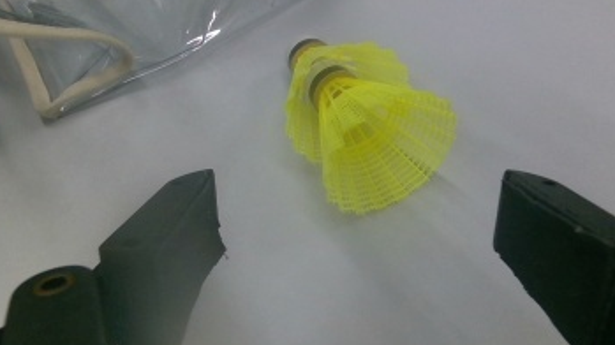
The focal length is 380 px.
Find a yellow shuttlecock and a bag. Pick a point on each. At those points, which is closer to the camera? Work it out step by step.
Yellow shuttlecock: at (383, 122), depth ≈ 19.7 cm
Bag: at (101, 16), depth ≈ 29.9 cm
Compare the depths: 19.7 < 29.9
Closer to the camera: yellow shuttlecock
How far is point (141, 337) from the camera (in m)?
0.065
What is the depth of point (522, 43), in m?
0.232
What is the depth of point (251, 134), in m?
0.221
